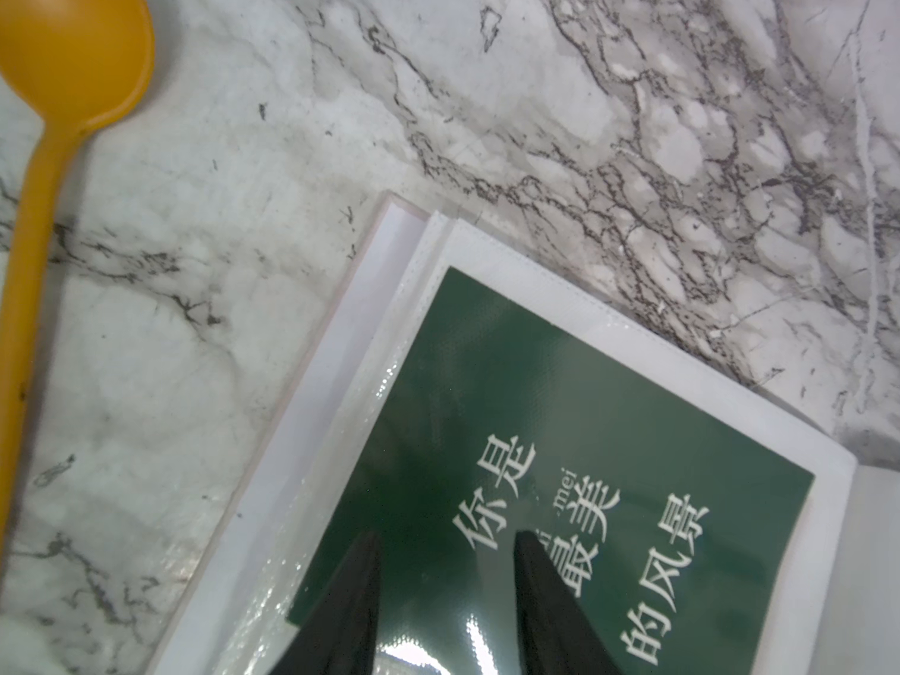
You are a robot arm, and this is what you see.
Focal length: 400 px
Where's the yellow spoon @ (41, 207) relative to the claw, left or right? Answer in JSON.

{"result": "left"}

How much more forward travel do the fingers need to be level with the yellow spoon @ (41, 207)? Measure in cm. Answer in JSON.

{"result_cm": 4.0}

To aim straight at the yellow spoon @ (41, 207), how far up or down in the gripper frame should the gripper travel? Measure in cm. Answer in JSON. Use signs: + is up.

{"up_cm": 6.7}

